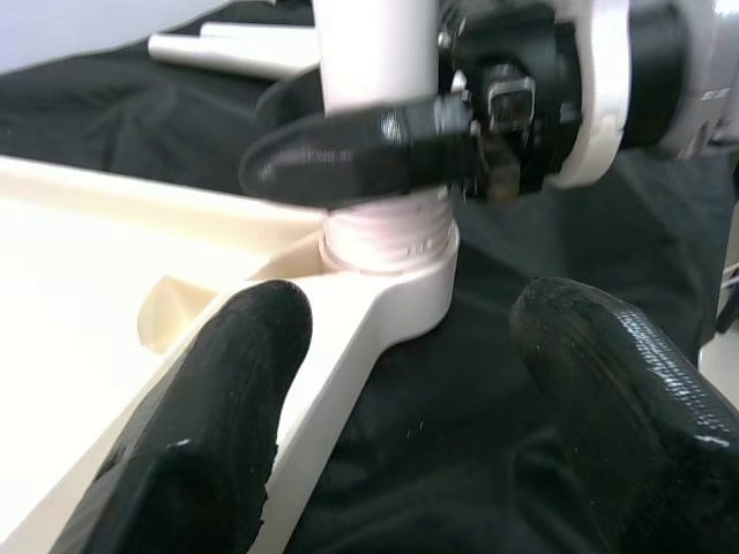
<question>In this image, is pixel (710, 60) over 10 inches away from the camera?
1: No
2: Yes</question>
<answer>1</answer>
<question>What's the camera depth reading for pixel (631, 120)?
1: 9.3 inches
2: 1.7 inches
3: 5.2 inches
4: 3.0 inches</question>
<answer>3</answer>
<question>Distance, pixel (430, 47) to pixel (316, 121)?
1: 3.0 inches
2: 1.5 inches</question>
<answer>2</answer>
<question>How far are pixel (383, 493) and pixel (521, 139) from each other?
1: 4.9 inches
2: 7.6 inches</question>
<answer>1</answer>
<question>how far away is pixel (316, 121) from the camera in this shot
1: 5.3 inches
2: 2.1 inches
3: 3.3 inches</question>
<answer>1</answer>
